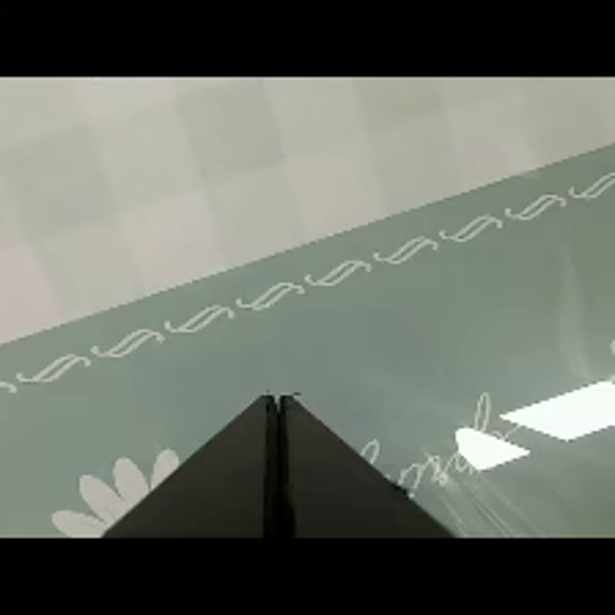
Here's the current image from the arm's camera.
Measure the point at column 17, row 273 to the point at column 476, row 281, straight line. In centimeters, please. Round it.
roughly 22 cm
the depth at the point at column 141, row 344 (centimeters)? Round it.
I'd say 31 cm.
how far between the point at column 141, row 344 and the point at column 256, row 393
In centimeters, please. Round it.
The distance is about 6 cm.
For my depth test, please say which of the point at column 476, row 281 and the point at column 17, row 273 is the farther object.
The point at column 476, row 281 is deeper.
I want to know how far the point at column 256, row 393 is from the camera. In centimeters, please. Round it.
That's 33 cm.
how far between the point at column 59, row 328 and the point at column 451, row 435
In centimeters, please. Round it.
Around 21 cm.
Tell me how far into the scene the point at column 59, row 328 sits, measured from the camera. In centimeters, please. Round it.
Roughly 30 cm.
Give the depth of the point at column 451, row 435 relative to the camera. In centimeters, please. Round it.
It's roughly 35 cm from the lens.
